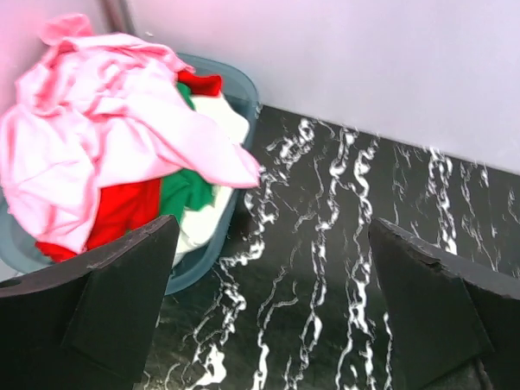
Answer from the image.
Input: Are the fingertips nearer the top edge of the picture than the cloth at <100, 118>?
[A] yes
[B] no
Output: B
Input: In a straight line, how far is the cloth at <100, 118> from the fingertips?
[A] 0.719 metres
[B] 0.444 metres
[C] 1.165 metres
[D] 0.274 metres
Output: D
